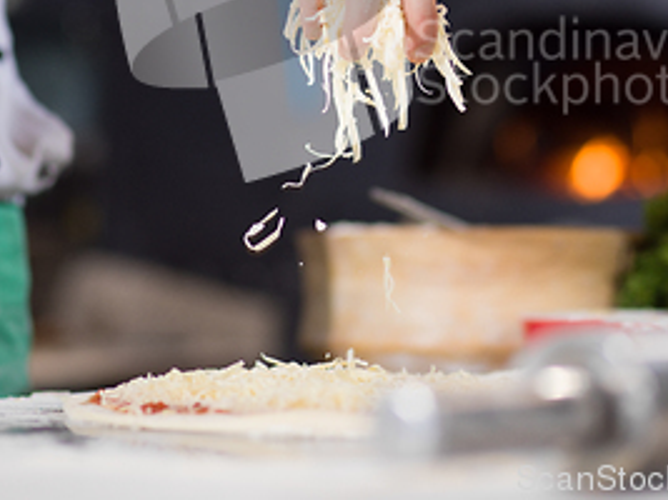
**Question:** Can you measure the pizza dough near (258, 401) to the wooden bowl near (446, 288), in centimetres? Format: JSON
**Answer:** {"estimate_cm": 46.1}

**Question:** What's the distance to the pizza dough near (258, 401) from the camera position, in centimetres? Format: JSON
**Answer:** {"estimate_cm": 134.7}

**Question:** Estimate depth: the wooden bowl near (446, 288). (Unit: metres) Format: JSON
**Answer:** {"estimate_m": 1.789}

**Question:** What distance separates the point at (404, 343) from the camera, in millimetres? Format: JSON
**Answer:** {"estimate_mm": 1796}

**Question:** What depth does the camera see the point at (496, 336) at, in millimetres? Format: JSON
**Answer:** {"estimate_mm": 1794}

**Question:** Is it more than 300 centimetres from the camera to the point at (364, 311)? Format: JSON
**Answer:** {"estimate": false}

